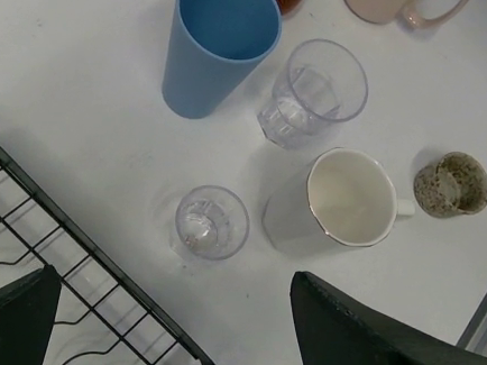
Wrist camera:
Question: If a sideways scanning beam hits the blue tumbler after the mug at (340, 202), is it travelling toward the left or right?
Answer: left

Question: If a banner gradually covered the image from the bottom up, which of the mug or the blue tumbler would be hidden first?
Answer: the mug

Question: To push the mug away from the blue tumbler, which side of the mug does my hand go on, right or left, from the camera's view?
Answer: left

